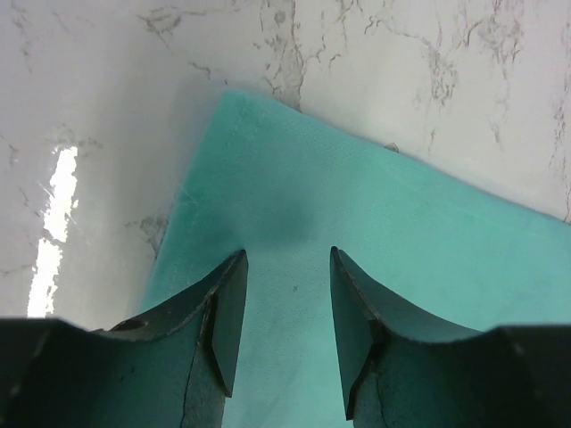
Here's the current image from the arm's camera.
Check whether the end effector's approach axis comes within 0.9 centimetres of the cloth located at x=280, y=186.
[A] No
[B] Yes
A
